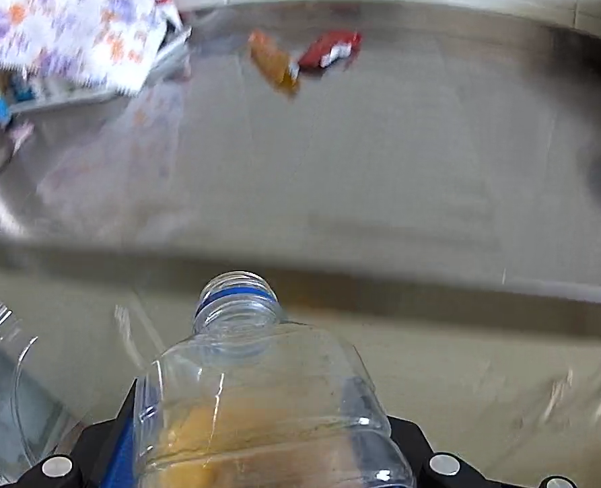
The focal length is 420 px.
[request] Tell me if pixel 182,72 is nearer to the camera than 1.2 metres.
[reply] Yep
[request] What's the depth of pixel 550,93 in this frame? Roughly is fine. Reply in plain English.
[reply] Looks like 0.41 metres.
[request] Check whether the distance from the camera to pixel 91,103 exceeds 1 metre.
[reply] Nope
